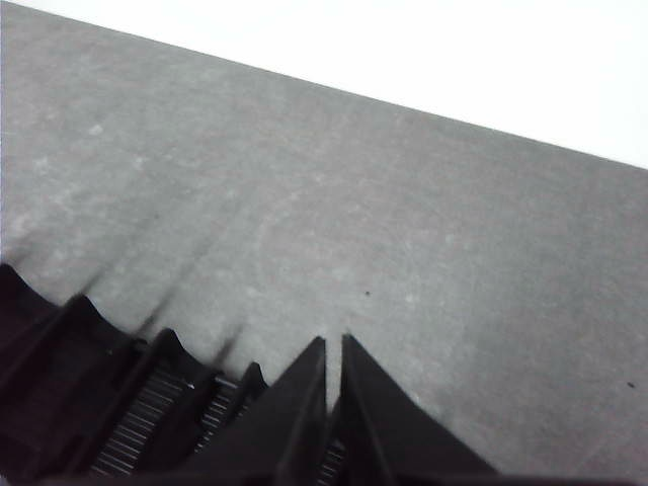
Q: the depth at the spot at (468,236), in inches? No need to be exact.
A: 18 in
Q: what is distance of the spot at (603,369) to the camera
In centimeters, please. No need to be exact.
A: 38 cm
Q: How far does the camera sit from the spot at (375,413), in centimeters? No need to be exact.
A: 8 cm
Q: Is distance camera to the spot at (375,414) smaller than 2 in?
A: no
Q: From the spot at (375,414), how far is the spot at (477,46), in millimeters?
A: 524 mm
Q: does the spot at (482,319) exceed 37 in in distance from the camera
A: no
